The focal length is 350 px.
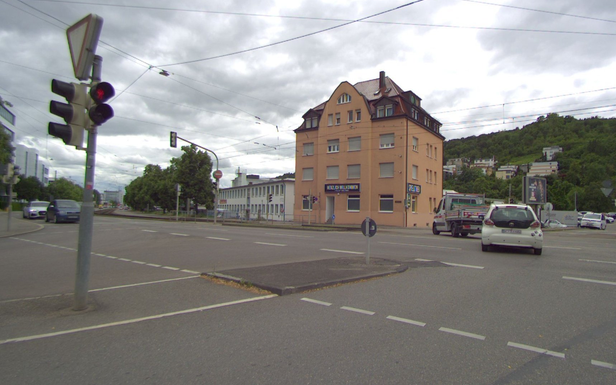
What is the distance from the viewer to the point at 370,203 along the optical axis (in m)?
40.2

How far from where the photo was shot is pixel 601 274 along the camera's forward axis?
273 inches

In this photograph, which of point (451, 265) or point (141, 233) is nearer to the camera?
point (451, 265)

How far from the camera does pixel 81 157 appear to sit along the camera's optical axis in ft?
16.2

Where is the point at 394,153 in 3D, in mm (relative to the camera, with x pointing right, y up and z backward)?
(9621, 4176, -38687)

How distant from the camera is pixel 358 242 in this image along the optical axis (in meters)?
12.3

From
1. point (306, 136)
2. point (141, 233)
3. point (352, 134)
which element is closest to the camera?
point (141, 233)

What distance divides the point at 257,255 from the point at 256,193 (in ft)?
207

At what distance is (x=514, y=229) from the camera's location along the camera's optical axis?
9877 millimetres

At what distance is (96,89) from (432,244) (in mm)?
10181

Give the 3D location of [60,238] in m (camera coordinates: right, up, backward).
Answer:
(-9.44, -1.69, -13.77)

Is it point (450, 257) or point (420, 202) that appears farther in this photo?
point (420, 202)

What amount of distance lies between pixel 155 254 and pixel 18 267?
2.80 metres

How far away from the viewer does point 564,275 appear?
682 centimetres

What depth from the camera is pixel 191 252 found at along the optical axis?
9816mm

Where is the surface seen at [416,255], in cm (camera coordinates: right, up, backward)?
(280, -156, -904)

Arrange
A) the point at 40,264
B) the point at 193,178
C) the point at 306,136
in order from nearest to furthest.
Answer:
the point at 40,264
the point at 306,136
the point at 193,178

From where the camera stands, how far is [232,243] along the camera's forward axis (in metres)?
11.8

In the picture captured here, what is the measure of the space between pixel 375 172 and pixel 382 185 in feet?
5.56

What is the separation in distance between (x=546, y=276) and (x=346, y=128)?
3662cm

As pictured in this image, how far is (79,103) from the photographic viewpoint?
5.14 m

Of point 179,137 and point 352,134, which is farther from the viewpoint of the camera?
point 352,134

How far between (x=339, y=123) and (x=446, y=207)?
83.7ft
